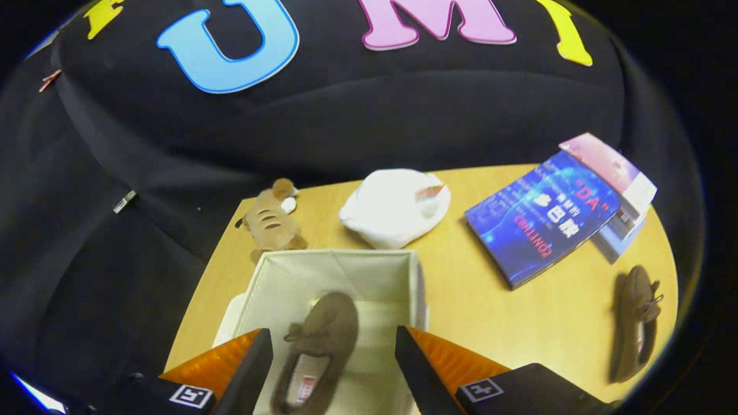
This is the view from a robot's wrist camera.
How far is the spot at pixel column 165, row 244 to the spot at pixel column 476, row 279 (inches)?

38.3 in

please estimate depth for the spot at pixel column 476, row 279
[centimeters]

37.6 cm

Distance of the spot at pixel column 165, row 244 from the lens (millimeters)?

706 mm

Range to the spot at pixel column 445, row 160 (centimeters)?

65.0 cm

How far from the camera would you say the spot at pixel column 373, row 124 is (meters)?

0.586 m

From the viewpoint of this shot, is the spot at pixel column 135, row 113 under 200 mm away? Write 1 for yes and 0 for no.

0

